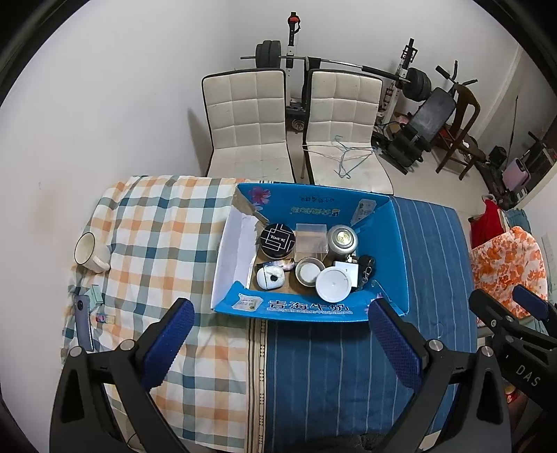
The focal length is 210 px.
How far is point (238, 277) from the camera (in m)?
0.413
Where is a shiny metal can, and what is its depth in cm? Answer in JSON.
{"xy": [343, 241], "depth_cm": 41.8}
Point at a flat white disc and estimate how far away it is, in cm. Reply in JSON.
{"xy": [333, 284], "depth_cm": 36.7}
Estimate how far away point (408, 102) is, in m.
1.583
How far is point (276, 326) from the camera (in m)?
0.403
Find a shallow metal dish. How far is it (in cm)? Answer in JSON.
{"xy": [309, 273], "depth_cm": 42.3}
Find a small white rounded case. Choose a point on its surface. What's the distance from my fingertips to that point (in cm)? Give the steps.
Where the fingertips would meet: pixel (280, 292), depth ~ 13.1 cm
Small white rounded case: pixel (270, 277), depth ~ 40.7 cm
Forward = object depth - fingertip depth = 40.7 - 13.1 = 27.6 cm
Right of the fingertips ~ -2.0 cm
Down from the fingertips ~ 4.3 cm
Distance = sqrt(forward**2 + right**2 + down**2) = sqrt(27.6**2 + (-2.0)**2 + 4.3**2) = 28.0 cm
